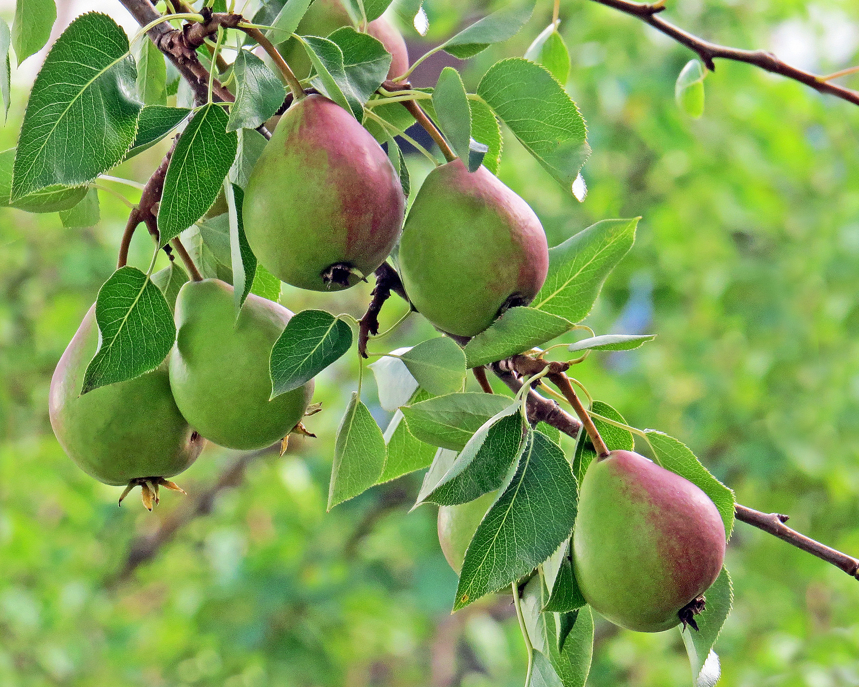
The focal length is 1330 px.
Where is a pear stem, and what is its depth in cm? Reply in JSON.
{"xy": [580, 412], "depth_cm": 54.5}
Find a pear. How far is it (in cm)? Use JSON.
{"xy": [322, 199], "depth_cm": 49.4}
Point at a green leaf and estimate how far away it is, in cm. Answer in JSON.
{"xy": [77, 108], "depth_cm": 49.9}
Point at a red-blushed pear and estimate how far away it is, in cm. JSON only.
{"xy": [118, 422], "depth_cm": 56.2}
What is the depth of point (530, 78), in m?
0.547
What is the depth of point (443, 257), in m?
0.522
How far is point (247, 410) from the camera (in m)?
0.544
